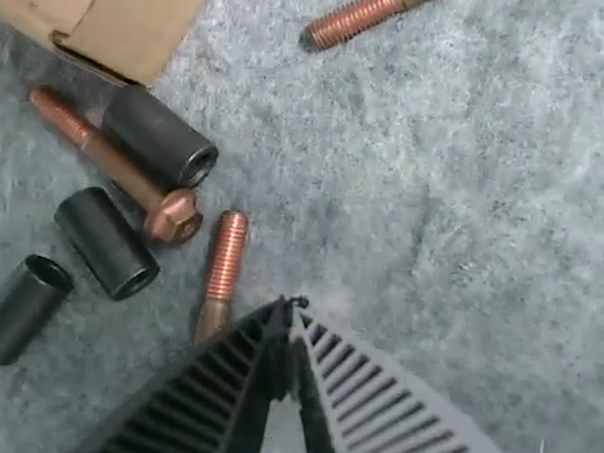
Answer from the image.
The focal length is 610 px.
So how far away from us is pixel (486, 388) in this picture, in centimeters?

Its depth is about 17.7 centimeters.

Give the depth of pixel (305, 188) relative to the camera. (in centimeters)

Roughly 19.3 centimeters from the viewpoint.

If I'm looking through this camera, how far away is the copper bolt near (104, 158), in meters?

I'd estimate 0.202 meters.

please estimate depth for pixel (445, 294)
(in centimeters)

Maybe 18.1 centimeters.

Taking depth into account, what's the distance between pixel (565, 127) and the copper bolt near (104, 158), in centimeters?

approx 14.3 centimeters

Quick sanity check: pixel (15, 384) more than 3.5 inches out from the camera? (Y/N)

Y

